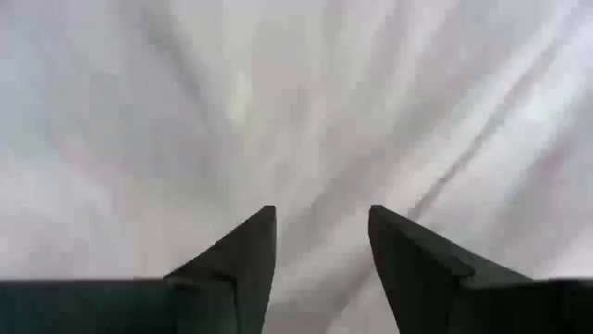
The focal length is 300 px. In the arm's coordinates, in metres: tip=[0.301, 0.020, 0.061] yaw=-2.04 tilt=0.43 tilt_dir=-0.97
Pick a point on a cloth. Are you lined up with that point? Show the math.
Cloth: pixel (196, 110)
Going straight down, the gripper lands at: (291, 204)
Offset right in the image ≈ -0.053 m
Offset up in the image ≈ 0.053 m
Image right, in the arm's axes = (cos(yaw), sin(yaw)) = (cos(-2.04), sin(-2.04)) = (-0.452, -0.892)
Image up, in the arm's axes = (-sin(yaw), cos(yaw)) = (0.892, -0.452)
Move = offset right · image right + offset up · image up = -0.053 · (-0.452, -0.892) + 0.053 · (0.892, -0.452) = (0.071, 0.023) m
New position = tip + move = (0.301, 0.020) + (0.071, 0.023) = (0.372, 0.043) m
Distance to move = √(0.071² + 0.023²) = 0.075 m
Lined up (within 0.02 m)? 0.075 ≥ 0.02, so no
